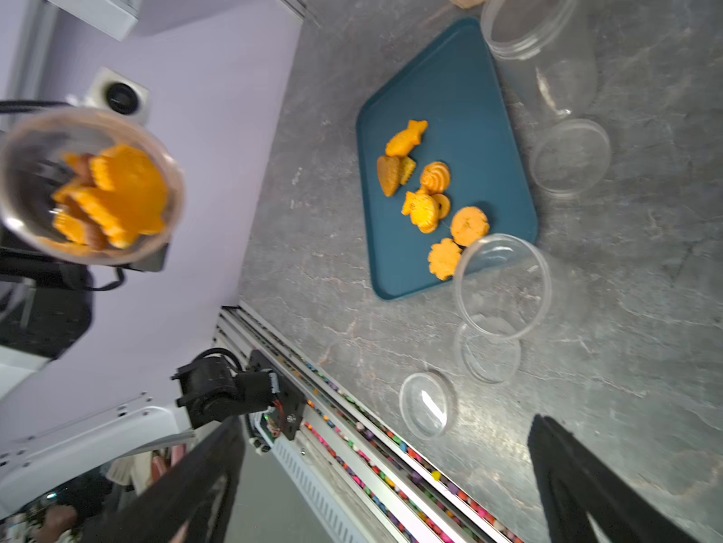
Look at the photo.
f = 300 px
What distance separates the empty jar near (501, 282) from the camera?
30.1 cm.
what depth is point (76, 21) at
53.5 cm.
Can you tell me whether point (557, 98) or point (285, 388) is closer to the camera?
Point (557, 98).
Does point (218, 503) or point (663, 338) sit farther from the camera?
Point (663, 338).
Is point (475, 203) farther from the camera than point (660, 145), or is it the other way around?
Point (475, 203).
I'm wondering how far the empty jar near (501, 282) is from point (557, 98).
16.5 cm.
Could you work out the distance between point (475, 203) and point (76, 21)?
70.6 cm.
